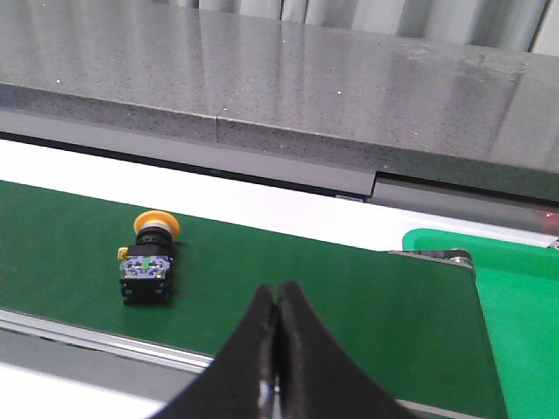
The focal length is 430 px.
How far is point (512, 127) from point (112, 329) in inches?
23.06

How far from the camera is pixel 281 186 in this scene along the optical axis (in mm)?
617

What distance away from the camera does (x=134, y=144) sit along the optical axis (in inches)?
24.41

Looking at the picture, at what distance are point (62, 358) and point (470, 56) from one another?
3.097 ft

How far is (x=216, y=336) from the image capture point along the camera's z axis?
0.32 metres

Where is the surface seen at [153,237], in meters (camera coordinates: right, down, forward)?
(-0.103, 0.032, 0.360)

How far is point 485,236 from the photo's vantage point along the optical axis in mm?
552

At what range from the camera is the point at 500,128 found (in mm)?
615

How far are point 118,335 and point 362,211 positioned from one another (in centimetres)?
36.0

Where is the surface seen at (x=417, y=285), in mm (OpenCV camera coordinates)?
(122, 75, 376)

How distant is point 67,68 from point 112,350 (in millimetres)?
501

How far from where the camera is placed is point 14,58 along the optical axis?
2.191 ft

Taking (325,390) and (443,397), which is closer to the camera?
(325,390)

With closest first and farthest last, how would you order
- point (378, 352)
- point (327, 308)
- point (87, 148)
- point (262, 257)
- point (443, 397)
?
point (443, 397)
point (378, 352)
point (327, 308)
point (262, 257)
point (87, 148)

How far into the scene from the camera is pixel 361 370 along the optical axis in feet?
0.24

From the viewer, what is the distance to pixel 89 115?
599mm

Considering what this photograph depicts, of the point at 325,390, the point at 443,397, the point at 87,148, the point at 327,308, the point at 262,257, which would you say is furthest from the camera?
the point at 87,148

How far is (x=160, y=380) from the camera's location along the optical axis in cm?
32.8

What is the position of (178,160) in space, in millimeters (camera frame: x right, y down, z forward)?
(-142, -57, 623)

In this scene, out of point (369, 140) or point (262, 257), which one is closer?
point (262, 257)

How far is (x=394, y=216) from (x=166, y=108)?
33.6cm

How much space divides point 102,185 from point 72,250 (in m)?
0.21

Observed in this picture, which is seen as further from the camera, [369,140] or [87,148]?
[87,148]
